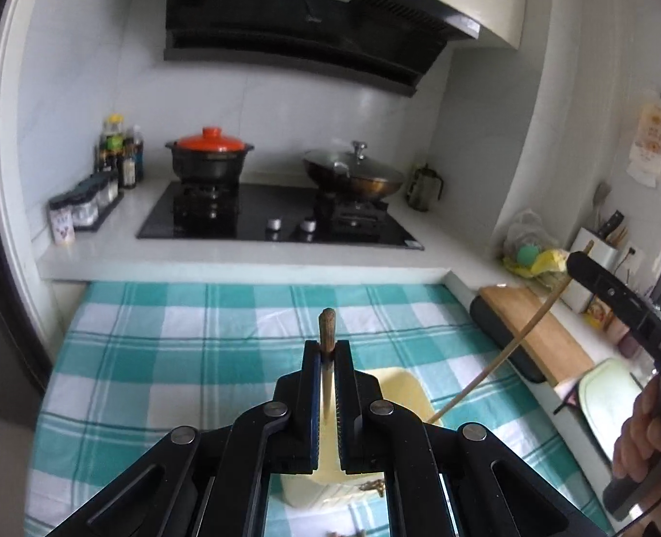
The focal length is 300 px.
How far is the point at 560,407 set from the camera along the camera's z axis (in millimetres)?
394

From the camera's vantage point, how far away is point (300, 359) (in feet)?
1.591

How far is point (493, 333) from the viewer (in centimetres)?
60.1

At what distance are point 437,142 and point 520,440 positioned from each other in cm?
111.7

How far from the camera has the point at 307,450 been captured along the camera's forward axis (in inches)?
2.71

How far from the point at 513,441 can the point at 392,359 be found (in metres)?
0.284

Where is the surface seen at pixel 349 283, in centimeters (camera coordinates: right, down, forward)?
(4.3, 3.3, 68.9)

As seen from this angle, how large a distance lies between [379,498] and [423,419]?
0.132 m

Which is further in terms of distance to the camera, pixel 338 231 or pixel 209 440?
pixel 338 231

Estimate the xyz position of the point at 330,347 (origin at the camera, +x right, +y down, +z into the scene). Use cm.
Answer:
(0.0, 3.2, 11.7)

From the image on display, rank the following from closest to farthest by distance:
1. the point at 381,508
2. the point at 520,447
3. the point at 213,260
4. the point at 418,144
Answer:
the point at 381,508, the point at 520,447, the point at 213,260, the point at 418,144

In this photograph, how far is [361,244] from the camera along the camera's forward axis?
0.772 meters

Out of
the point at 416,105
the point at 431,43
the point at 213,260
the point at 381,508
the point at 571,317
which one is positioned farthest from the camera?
the point at 416,105

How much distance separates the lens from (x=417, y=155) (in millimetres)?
1187

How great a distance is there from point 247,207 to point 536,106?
941 mm

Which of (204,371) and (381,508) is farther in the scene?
(204,371)

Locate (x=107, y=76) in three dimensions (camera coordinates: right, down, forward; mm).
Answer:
(-710, -622, 605)

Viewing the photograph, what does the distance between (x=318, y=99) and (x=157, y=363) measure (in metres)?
0.982

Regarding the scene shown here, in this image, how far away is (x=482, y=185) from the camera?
91.2 cm

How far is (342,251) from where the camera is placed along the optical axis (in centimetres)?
72.3

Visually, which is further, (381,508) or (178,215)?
(178,215)

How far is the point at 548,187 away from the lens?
2.640ft

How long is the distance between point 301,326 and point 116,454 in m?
0.393
